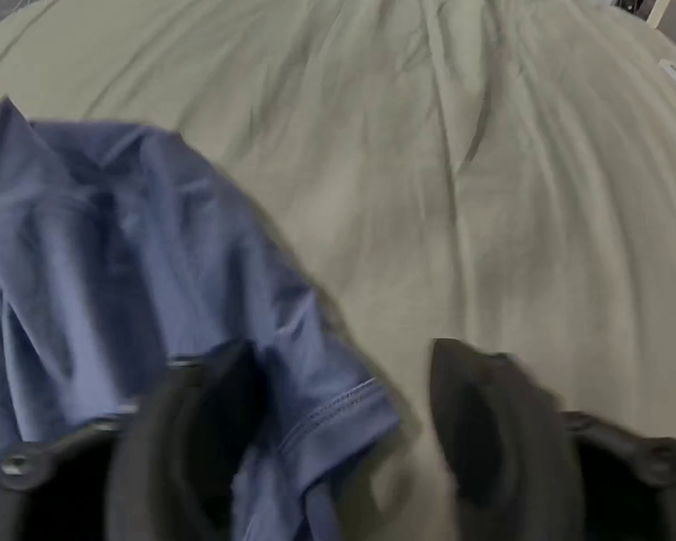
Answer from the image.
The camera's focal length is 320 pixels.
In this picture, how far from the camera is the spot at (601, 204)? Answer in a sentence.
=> Measured from the camera, the spot at (601, 204) is 14.5 cm away.
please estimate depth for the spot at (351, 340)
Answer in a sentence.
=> The spot at (351, 340) has a depth from the camera of 12.3 cm.
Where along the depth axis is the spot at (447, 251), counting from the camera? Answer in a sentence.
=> The z-distance from the camera to the spot at (447, 251) is 13.6 cm.
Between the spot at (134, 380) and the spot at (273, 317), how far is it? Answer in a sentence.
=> The vector from the spot at (273, 317) to the spot at (134, 380) has a length of 6.7 cm.
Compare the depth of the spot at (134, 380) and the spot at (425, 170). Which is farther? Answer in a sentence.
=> Depth comparison of the spot at (134, 380) and the spot at (425, 170): the farther is the spot at (425, 170).
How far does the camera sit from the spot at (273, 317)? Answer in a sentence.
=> From the lens, the spot at (273, 317) is about 11.6 cm away.
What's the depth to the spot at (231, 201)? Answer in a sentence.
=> Measured from the camera, the spot at (231, 201) is 13.3 cm away.
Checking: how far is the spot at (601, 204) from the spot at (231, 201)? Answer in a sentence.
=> From the spot at (601, 204) to the spot at (231, 201) it is 20.5 cm.
